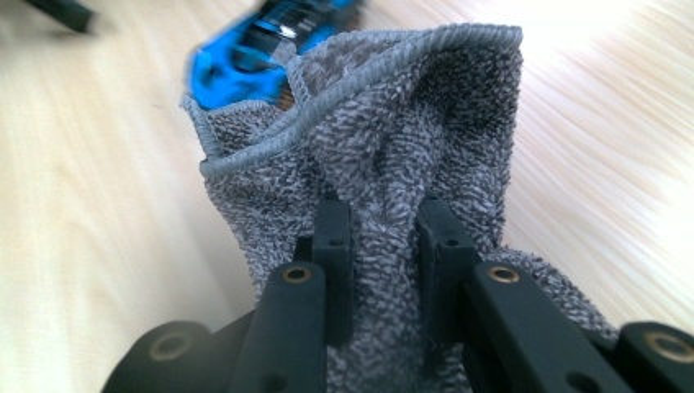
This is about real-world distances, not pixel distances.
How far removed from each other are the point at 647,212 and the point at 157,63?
324 millimetres

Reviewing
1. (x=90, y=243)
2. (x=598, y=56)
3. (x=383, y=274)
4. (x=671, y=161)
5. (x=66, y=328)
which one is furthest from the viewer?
(x=598, y=56)

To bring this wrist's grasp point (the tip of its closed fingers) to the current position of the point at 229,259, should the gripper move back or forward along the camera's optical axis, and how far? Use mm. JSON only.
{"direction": "forward", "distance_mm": 66}

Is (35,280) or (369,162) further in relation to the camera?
(35,280)

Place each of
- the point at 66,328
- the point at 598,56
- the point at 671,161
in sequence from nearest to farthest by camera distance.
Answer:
the point at 66,328, the point at 671,161, the point at 598,56

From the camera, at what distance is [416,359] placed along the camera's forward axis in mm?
84

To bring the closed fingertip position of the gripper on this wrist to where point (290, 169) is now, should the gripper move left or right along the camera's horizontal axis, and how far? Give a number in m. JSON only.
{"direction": "left", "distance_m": 0.025}

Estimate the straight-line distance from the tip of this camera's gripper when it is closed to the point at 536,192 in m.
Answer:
0.135

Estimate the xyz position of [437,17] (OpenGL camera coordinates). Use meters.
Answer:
(0.073, 0.143, -0.284)

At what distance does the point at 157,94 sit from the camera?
23.5 cm

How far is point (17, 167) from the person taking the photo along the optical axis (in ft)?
0.669

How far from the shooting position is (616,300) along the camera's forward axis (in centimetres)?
17.3

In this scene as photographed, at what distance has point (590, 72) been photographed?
0.255 metres

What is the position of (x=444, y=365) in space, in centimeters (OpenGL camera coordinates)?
(2.4, -4.2, -8.7)

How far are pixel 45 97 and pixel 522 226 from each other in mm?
307

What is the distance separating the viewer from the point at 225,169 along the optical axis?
102 millimetres

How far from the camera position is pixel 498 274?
0.233 ft

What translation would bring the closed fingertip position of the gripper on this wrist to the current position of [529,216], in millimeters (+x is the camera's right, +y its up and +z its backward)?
(92, -5, -83)

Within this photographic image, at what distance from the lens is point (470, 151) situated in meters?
0.109

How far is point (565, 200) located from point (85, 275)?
0.257 metres

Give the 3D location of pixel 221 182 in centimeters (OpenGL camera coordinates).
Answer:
(-3.7, 0.4, -10.5)

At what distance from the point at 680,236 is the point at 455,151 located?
172mm

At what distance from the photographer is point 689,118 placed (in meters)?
0.235

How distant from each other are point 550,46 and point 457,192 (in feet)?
0.758

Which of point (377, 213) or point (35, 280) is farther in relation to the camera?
point (35, 280)

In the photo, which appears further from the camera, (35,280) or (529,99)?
(529,99)
